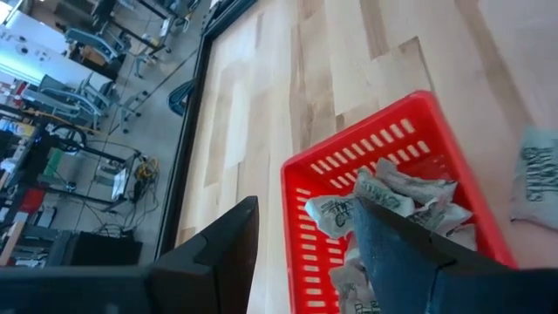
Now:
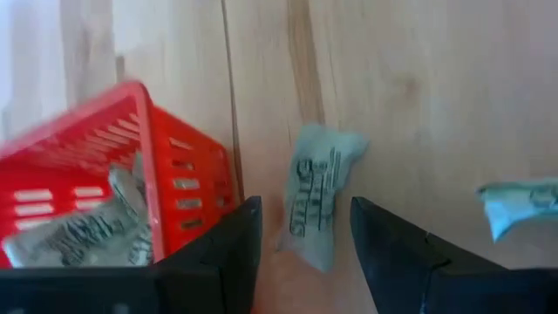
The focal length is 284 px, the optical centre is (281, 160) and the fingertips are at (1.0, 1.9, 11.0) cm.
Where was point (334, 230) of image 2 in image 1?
out of view
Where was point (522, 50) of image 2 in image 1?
out of view
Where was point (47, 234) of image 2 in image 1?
[326, 202]
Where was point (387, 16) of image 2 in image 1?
out of view
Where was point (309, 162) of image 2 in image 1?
[532, 149]
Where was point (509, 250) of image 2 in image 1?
out of view
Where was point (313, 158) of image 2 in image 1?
[537, 145]
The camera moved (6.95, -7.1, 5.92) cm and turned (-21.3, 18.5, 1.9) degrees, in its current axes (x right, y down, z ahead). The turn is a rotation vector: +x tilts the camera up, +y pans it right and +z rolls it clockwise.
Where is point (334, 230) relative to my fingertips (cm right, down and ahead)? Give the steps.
In image 1: out of view, so can't triangulate
Depth: about 11.3 cm
Right of the camera = (x - centre x) * depth / focal length = (334 - 281) * 11.3 / 284 = 2.1 cm
Down from the camera = (y - centre y) * depth / focal length = (230 - 160) * 11.3 / 284 = 2.8 cm
Offset = (right, down, depth) - fingertips = (2.1, 2.8, 11.3) - (1.0, 1.9, 11.0) = (1.1, 0.9, 0.3) cm
Between the fingers? yes
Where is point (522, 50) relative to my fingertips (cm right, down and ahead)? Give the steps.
In image 1: out of view, so can't triangulate
Depth: about 9.3 cm
Right of the camera = (x - centre x) * depth / focal length = (522 - 281) * 9.3 / 284 = 7.9 cm
Down from the camera = (y - centre y) * depth / focal length = (50 - 160) * 9.3 / 284 = -3.6 cm
Offset = (right, down, depth) - fingertips = (7.9, -3.6, 9.3) - (1.0, 1.9, 11.0) = (6.9, -5.5, -1.7) cm
Between the fingers? no
